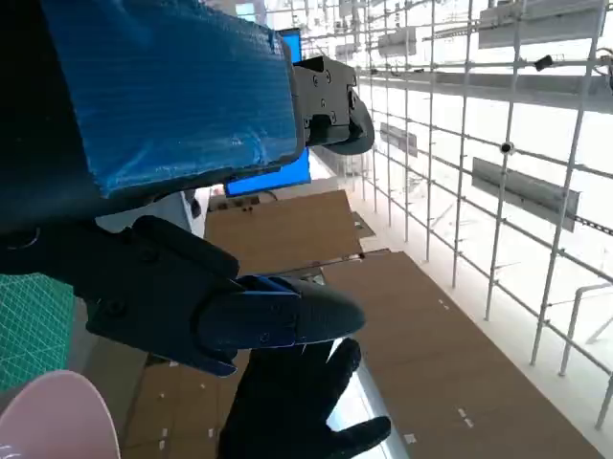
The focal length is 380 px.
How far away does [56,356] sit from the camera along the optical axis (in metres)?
0.457
